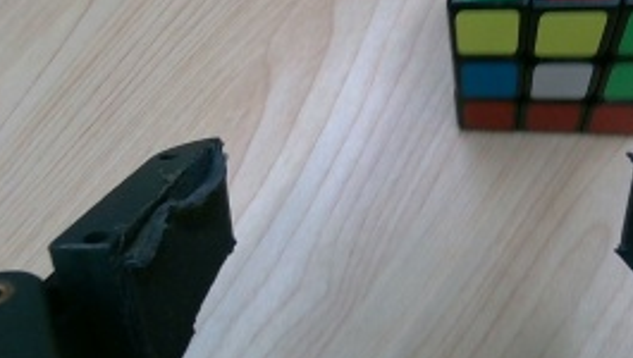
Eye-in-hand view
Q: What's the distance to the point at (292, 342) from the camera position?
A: In this image, the depth of the point at (292, 342) is roughly 0.150 metres.
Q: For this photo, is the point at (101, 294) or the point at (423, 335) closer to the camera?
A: Looking at the point at (101, 294) and the point at (423, 335), the camera sits closer to the point at (101, 294).
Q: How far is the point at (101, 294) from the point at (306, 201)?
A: The point at (101, 294) and the point at (306, 201) sit about 0.099 metres from each other.
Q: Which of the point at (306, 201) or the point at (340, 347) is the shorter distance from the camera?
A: Comparing the point at (306, 201) and the point at (340, 347), the smaller distance from the camera belongs to the point at (340, 347).
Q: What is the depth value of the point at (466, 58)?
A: From the lens, the point at (466, 58) is about 0.130 metres away.
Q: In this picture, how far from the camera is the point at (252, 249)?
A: Relative to the camera, the point at (252, 249) sits at a depth of 0.167 metres.
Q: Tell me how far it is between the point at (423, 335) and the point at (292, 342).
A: Going straight from the point at (423, 335) to the point at (292, 342) covers 0.038 metres.
